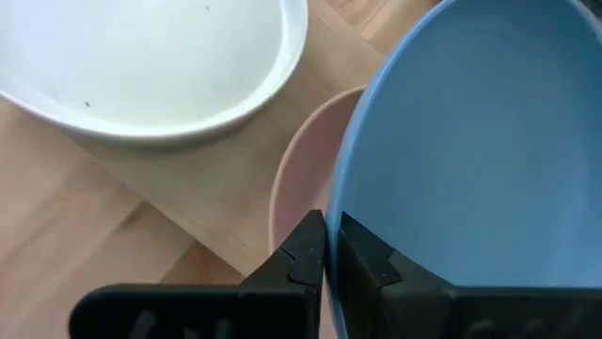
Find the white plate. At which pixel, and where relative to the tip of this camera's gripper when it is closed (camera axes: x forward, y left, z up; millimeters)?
(142, 66), offset (61, 101, 78)

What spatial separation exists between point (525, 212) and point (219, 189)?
16.5 centimetres

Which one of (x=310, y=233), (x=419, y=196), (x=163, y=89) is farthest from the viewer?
(x=163, y=89)

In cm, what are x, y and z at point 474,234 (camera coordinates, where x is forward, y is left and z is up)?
(14.6, -8.3, -3.0)

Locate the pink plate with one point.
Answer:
[299,184]

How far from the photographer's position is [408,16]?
320 mm

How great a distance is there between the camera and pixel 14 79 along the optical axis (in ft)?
0.448

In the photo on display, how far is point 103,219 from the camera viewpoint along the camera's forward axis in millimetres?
190

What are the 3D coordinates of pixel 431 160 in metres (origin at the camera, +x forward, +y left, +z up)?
(0.129, -0.055, 0.005)

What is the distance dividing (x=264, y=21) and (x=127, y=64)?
85 mm

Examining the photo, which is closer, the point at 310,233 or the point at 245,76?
the point at 310,233

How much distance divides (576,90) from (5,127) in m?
0.322

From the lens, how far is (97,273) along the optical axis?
0.183 meters

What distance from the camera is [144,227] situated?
196 mm

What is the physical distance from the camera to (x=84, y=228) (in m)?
0.185

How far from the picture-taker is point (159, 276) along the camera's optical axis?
19.3 centimetres

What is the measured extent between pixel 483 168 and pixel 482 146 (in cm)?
1.1

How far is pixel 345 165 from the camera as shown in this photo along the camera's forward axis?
0.093m

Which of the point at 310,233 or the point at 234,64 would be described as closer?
the point at 310,233
